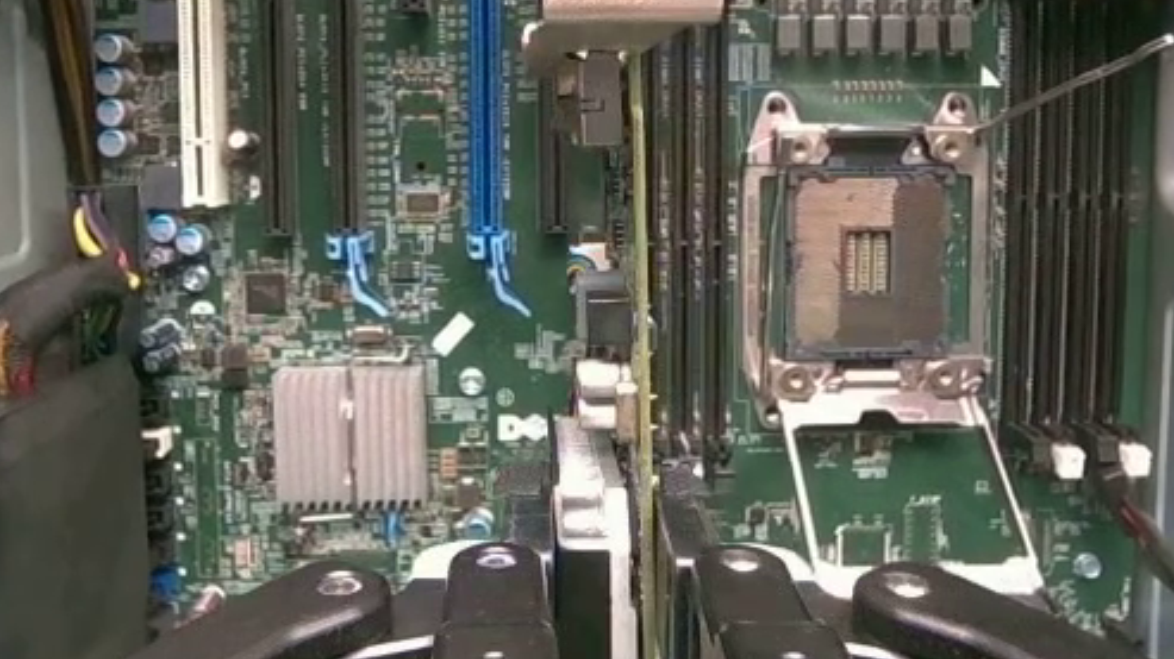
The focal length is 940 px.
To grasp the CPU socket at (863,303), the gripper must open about 0.077 meters.
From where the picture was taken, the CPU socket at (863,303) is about 0.286 meters away.
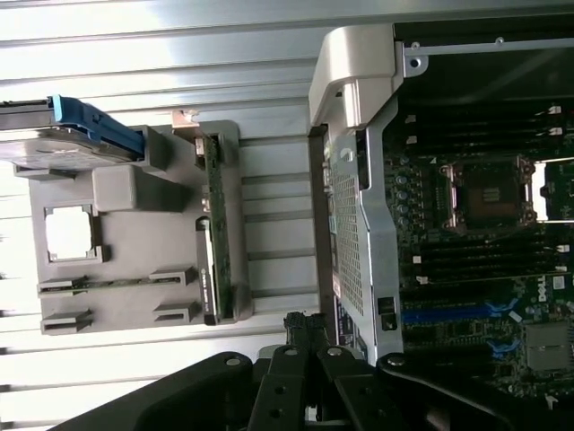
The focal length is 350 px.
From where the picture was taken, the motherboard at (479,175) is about 0.354 meters away.
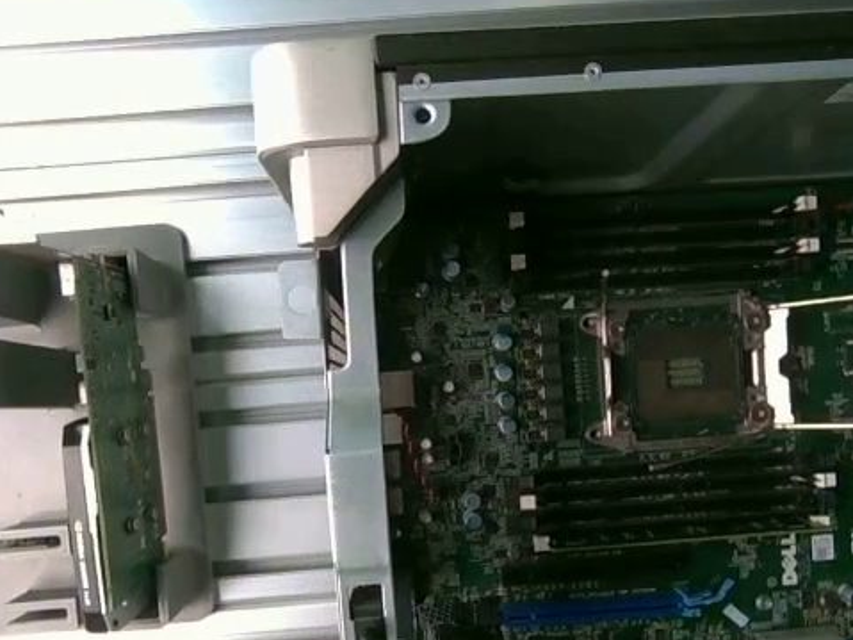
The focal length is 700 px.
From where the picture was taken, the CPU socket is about 0.354 meters away.
